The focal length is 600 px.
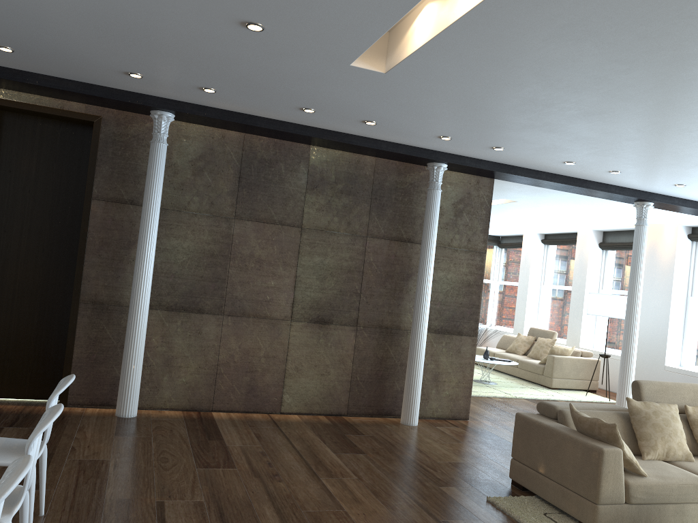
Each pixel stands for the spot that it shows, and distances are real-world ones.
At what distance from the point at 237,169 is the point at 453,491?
372cm

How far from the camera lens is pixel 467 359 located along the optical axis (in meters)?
7.16

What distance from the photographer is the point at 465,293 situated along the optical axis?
7.14 metres

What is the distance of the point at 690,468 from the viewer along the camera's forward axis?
4.56m

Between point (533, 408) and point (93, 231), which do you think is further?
point (533, 408)

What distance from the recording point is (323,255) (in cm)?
657

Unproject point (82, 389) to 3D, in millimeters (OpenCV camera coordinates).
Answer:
(-2556, 1234, 5804)

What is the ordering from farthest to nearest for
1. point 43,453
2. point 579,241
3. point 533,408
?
point 579,241, point 533,408, point 43,453

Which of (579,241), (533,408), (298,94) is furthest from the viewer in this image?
(579,241)

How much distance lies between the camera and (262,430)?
571 cm

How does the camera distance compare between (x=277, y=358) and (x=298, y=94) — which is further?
(x=277, y=358)

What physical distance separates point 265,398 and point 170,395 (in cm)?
97

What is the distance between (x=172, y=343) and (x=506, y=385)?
20.1ft

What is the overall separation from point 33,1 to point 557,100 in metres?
3.57

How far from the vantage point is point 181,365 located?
20.0ft

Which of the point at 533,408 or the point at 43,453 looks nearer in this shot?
the point at 43,453

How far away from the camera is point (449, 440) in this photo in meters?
6.12

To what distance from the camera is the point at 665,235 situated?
10180 millimetres

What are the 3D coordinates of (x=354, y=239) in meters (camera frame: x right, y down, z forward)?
(0.06, -0.24, 6.68)

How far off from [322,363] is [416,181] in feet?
7.58

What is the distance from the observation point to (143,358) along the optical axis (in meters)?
5.98

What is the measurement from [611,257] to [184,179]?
8912 millimetres

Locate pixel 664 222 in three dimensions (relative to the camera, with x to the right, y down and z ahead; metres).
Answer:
(5.14, -0.64, 9.85)
